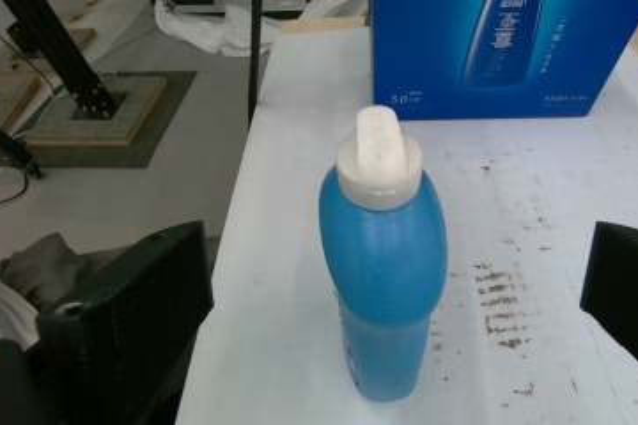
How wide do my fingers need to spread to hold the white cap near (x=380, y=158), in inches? ~1.2 in
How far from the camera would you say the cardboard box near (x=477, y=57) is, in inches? ~15.0 in
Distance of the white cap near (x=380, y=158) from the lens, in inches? ~5.4 in
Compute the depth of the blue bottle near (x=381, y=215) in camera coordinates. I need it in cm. ~14.6 cm
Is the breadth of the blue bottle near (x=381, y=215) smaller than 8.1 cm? yes
